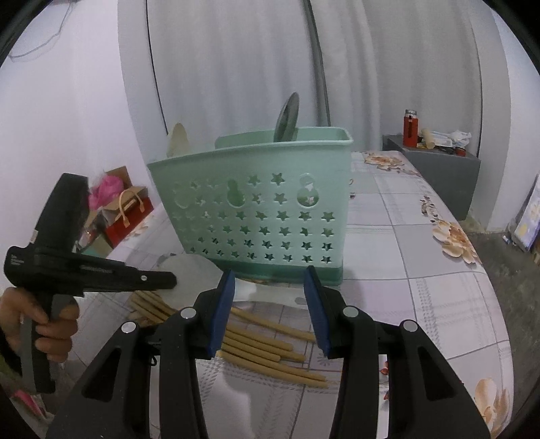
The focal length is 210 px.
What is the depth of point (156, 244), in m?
0.306
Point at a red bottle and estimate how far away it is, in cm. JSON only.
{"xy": [409, 119], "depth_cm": 73.7}
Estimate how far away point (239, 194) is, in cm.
16.7
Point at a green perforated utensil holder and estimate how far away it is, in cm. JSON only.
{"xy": [259, 206], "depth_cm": 17.0}
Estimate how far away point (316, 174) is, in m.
0.141
